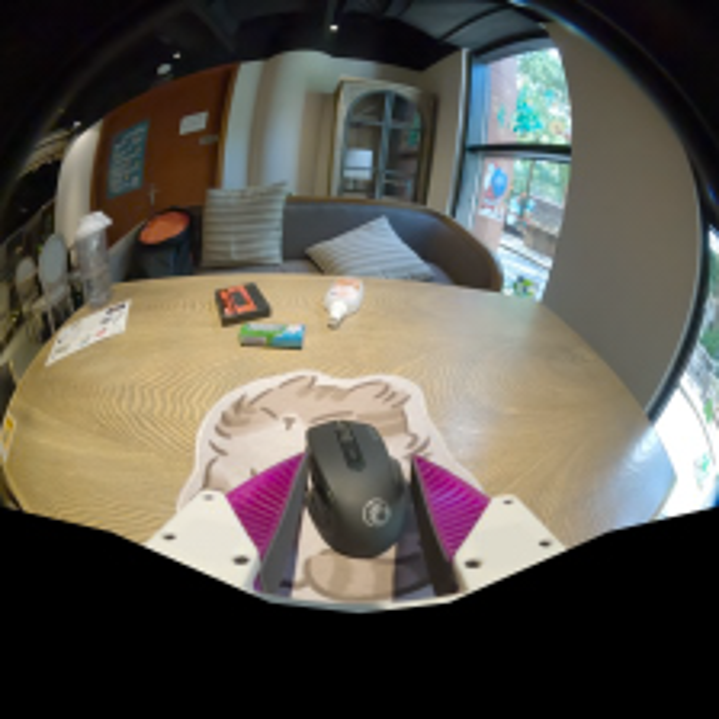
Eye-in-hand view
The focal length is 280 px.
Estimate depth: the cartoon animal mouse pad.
24.4 centimeters

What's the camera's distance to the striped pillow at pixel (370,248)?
118.9 centimeters

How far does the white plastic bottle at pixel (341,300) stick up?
2.6 centimeters

